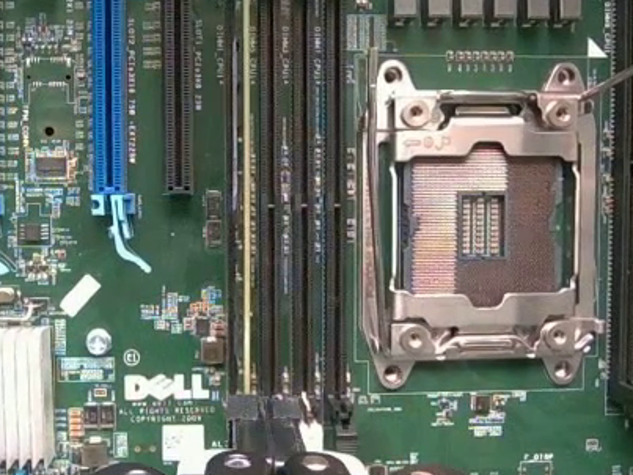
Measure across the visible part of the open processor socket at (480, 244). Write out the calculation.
Real size ≈ 8.4 cm
Endpoints: (478, 91), (483, 359)
Apparent size = √((483 - 478)² + (359 - 91)²) = 268 px
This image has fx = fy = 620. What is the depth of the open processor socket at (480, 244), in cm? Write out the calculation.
Depth = focal length · real size / apparent size = 620 · 8.4 / 268 = 19.4 cm
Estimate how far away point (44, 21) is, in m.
0.191
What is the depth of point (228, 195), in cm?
19.4
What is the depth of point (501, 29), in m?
0.196
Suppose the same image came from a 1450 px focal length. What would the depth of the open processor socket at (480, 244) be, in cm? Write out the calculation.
Depth = focal length · real size / apparent size = 1450 · 8.4 / 268 = 45.4 cm
